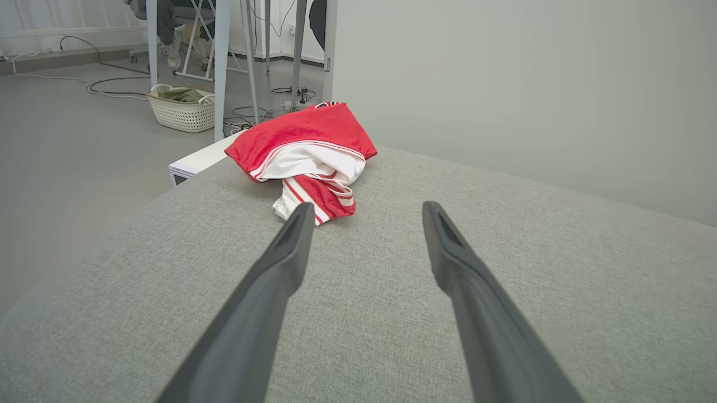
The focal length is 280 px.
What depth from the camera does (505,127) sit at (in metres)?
0.649

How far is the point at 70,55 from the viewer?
2023mm

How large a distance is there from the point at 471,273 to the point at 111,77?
8.825 feet

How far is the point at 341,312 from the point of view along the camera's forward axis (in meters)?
0.222

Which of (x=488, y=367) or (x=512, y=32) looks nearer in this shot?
(x=488, y=367)

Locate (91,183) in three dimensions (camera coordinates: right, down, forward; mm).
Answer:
(-918, -29, 915)

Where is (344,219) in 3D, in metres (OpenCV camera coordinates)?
(-0.014, 0.031, 0.311)

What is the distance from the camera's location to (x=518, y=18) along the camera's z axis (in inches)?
21.32

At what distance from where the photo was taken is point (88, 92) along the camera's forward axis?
1.673 metres

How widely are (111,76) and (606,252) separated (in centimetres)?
277.6

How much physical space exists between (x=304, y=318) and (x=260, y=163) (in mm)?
182

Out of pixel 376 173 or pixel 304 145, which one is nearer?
pixel 304 145

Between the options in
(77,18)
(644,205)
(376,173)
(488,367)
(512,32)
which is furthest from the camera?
(77,18)

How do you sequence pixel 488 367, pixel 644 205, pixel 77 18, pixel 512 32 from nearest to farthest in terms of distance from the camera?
pixel 488 367 < pixel 512 32 < pixel 644 205 < pixel 77 18

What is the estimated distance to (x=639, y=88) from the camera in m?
0.519

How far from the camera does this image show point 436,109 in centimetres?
68.8

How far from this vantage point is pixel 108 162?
103.0 cm

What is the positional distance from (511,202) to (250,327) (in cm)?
39.6

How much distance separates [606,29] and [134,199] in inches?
51.11

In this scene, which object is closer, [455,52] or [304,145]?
[304,145]

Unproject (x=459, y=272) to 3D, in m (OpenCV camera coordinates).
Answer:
(0.028, 0.022, 0.073)

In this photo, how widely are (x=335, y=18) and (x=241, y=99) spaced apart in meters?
1.329

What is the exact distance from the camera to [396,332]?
0.213 meters
